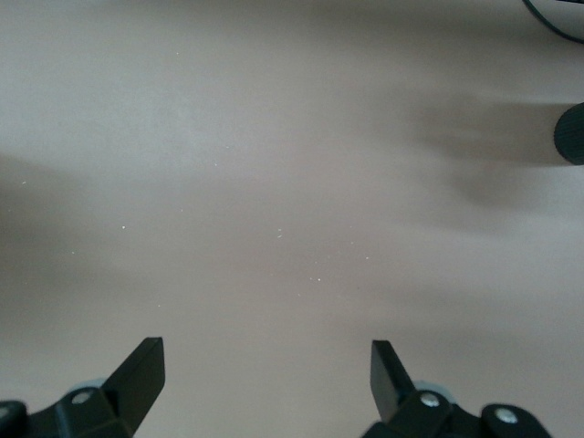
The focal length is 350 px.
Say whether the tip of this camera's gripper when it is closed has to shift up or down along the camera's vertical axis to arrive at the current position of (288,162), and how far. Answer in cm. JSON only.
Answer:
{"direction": "up", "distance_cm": 15.3}

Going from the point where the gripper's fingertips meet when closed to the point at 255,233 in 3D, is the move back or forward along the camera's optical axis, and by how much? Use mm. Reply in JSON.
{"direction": "forward", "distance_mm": 420}

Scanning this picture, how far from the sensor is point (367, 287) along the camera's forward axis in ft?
1.908

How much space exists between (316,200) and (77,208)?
0.406 meters

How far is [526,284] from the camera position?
56.8cm

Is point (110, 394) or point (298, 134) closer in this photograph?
point (110, 394)

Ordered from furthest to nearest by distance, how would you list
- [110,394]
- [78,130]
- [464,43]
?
[78,130] → [464,43] → [110,394]

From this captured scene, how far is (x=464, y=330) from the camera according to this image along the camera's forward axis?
0.579m

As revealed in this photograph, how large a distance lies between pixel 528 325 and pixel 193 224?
0.576 meters

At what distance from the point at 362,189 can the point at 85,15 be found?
0.531 metres

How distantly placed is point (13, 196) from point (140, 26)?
0.360 m

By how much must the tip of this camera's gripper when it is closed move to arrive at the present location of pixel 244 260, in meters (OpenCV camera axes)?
(-0.073, 0.007, 0.425)

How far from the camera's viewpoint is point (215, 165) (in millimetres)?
578

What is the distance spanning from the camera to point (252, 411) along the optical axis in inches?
24.04

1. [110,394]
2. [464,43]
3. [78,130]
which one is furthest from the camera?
[78,130]

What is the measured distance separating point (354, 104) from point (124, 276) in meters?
0.479

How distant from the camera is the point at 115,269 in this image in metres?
0.602

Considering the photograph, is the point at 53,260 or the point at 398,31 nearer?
the point at 398,31

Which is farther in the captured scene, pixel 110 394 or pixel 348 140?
pixel 348 140

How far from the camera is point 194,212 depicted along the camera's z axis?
0.586 m

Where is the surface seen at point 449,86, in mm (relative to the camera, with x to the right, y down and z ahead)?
(242, -210, 548)

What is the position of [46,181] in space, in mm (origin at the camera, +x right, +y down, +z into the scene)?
(-422, -67, 595)

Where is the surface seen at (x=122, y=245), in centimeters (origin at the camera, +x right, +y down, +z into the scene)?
(-29.2, 4.2, 59.7)

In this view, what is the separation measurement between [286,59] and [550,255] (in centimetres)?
52.5

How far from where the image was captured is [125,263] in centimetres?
60.0

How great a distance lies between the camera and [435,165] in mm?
560

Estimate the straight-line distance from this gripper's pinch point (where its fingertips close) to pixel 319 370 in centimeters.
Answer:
47.8
